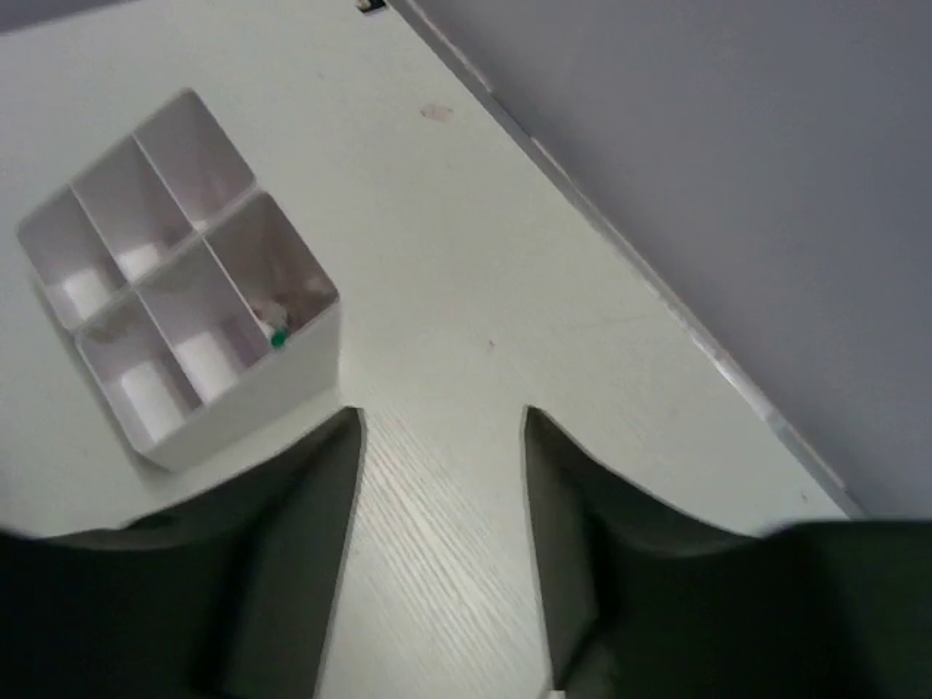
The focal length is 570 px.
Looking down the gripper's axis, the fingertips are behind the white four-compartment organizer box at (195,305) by 0.207 m.
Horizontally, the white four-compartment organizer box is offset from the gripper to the left.
